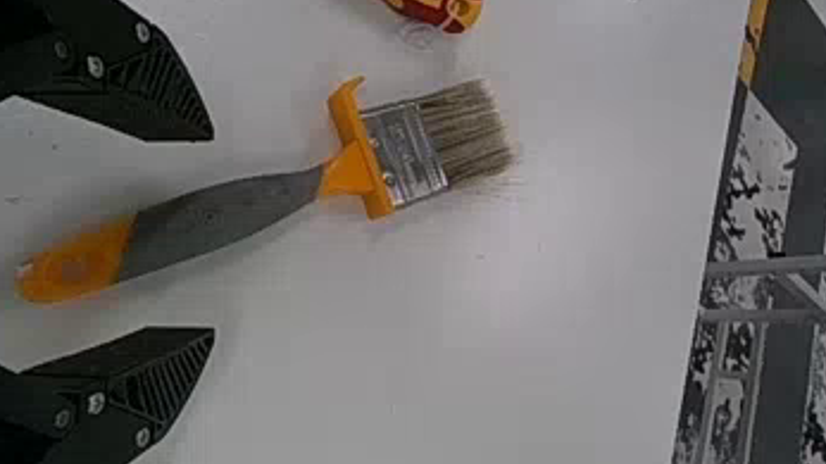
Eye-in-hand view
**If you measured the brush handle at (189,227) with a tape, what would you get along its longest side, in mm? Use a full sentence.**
The object referred to as the brush handle at (189,227) is roughly 112 mm long.

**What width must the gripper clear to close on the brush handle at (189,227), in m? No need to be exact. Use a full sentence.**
The brush handle at (189,227) has a width of 0.02 m.

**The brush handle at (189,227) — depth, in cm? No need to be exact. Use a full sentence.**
In camera coordinates, the brush handle at (189,227) has a depth of 19 cm.

